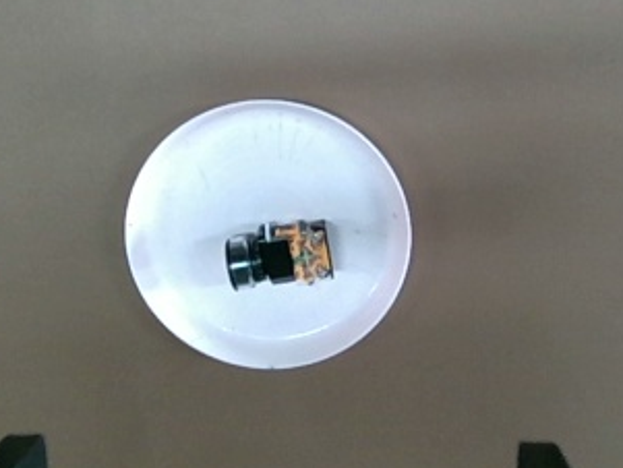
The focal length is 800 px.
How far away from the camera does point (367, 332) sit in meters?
0.542

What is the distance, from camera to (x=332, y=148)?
20.25 inches

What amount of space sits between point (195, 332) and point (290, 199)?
11.3 cm

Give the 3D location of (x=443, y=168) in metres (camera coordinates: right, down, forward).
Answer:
(0.087, -0.043, 0.522)

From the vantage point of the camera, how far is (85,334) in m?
0.569

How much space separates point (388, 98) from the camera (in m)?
0.507

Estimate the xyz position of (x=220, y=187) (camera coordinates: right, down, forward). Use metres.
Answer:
(-0.059, -0.031, 0.527)

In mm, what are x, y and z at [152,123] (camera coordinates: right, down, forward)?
(-102, -72, 517)

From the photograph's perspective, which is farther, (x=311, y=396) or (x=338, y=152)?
(x=311, y=396)

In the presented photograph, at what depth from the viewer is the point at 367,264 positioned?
1.776 feet

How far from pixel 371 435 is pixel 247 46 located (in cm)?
29.0

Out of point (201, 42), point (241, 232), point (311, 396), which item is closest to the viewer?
point (201, 42)

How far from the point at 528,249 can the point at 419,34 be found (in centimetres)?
16.4

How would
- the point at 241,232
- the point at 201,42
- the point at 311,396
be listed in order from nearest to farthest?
the point at 201,42 < the point at 241,232 < the point at 311,396

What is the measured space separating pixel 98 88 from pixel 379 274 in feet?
0.721

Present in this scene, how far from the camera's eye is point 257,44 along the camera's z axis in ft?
1.633

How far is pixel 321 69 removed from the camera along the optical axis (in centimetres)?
50.2

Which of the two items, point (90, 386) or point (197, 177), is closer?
point (197, 177)

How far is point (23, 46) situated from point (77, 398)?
0.249 m

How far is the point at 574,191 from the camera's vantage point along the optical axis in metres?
0.524

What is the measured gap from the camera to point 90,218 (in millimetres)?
540

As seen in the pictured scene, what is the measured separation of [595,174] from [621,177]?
0.060 ft

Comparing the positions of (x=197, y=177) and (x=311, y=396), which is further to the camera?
(x=311, y=396)
